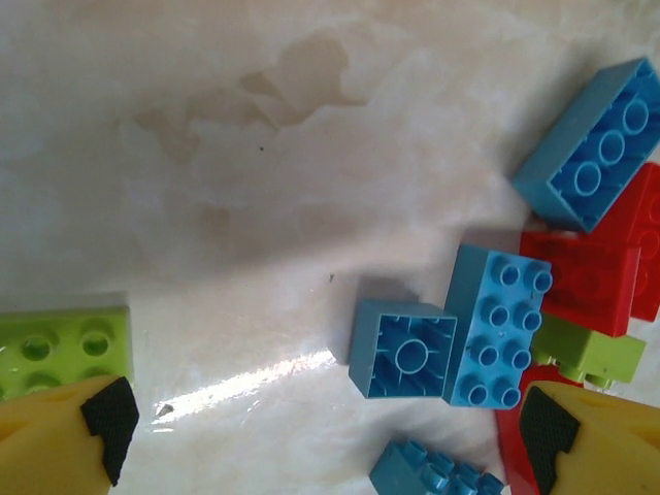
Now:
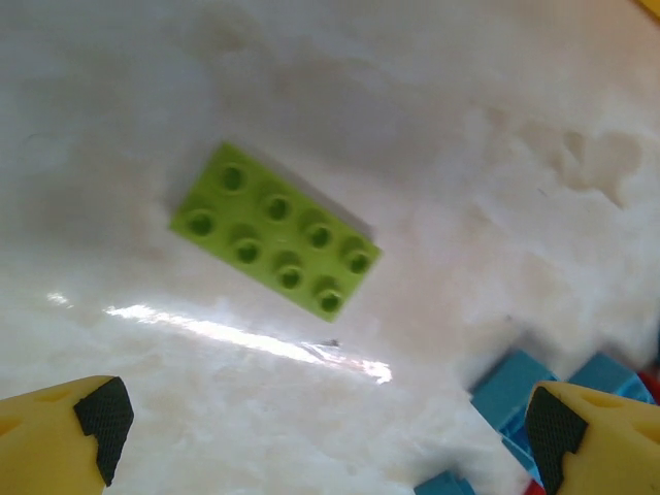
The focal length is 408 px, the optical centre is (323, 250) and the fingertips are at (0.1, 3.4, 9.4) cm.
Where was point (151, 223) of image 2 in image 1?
out of view
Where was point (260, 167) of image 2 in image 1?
out of view
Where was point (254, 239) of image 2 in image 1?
out of view
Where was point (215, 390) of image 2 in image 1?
out of view
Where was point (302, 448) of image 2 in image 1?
out of view
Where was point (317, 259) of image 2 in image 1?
[61, 363]
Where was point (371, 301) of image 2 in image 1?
[173, 352]
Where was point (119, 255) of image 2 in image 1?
out of view
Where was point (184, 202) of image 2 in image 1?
out of view
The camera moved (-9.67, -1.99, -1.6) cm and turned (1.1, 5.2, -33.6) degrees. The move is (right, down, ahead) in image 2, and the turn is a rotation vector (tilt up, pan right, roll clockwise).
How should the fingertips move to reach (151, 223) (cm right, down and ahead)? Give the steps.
Match in image 1: out of view, so can't triangulate
Depth ≈ 12.8 cm
Right of the camera = (x - centre x) × depth / focal length = (151 - 323) × 12.8 / 408 = -5.4 cm
Down from the camera = (y - centre y) × depth / focal length = (223 - 250) × 12.8 / 408 = -0.8 cm
Offset = (right, down, depth) - fingertips = (-5.4, -0.8, 12.8) - (0.1, 3.4, 9.4) = (-5.5, -4.2, 3.4) cm
Between the fingers? no
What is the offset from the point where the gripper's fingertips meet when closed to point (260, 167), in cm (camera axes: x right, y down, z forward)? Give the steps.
Match in image 1: out of view, so can't triangulate
Depth ≈ 12.1 cm
Right of the camera = (x - centre x) × depth / focal length = (260 - 323) × 12.1 / 408 = -1.9 cm
Down from the camera = (y - centre y) × depth / focal length = (167 - 250) × 12.1 / 408 = -2.5 cm
Offset = (right, down, depth) - fingertips = (-1.9, -2.5, 12.1) - (0.1, 3.4, 9.4) = (-2.0, -5.9, 2.7) cm
Between the fingers? no
